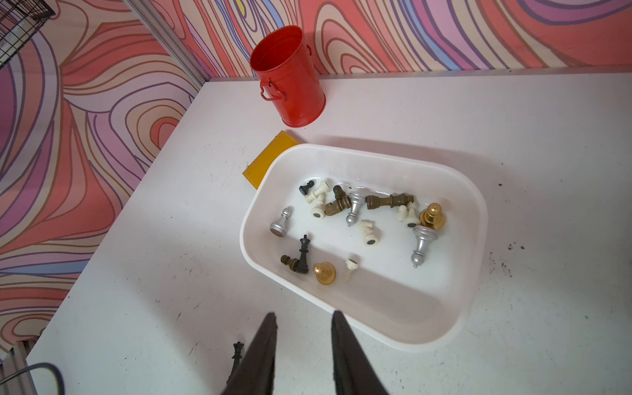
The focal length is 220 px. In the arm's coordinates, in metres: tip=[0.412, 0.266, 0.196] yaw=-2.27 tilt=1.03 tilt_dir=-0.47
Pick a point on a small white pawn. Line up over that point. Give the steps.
Small white pawn: pixel (365, 225)
Going straight down, the gripper lands at: (364, 329)
Gap right in the image ~ 0.015 m
Gap up in the image ~ 0.111 m
Image right, in the arm's axes = (cos(yaw), sin(yaw)) = (cos(-2.27), sin(-2.27)) = (-0.644, -0.765)
Image up, in the arm's axes = (-sin(yaw), cos(yaw)) = (0.765, -0.644)
Move = gap right * image right + gap up * image up = 0.015 * (-0.644, -0.765) + 0.111 * (0.765, -0.644) = (0.075, -0.083) m
Goal = tip + move = (0.412, 0.266) + (0.075, -0.083) = (0.487, 0.183) m
Length of the move = sqrt(0.075**2 + (-0.083)**2) = 0.112 m
Lined up already (within 0.02 m)? 0.112 >= 0.02, so no
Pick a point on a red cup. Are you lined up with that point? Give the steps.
Red cup: pixel (290, 87)
Going straight down, the gripper lands at: (364, 329)
Gap right in the image ~ -0.068 m
Gap up in the image ~ 0.320 m
Image right, in the arm's axes = (cos(yaw), sin(yaw)) = (cos(-2.27), sin(-2.27)) = (-0.644, -0.765)
Image up, in the arm's axes = (-sin(yaw), cos(yaw)) = (0.765, -0.644)
Move = gap right * image right + gap up * image up = -0.068 * (-0.644, -0.765) + 0.320 * (0.765, -0.644) = (0.289, -0.154) m
Goal = tip + move = (0.412, 0.266) + (0.289, -0.154) = (0.701, 0.112) m
Length of the move = sqrt(0.289**2 + (-0.154)**2) = 0.327 m
Lined up (within 0.02 m)? 0.327 >= 0.02, so no
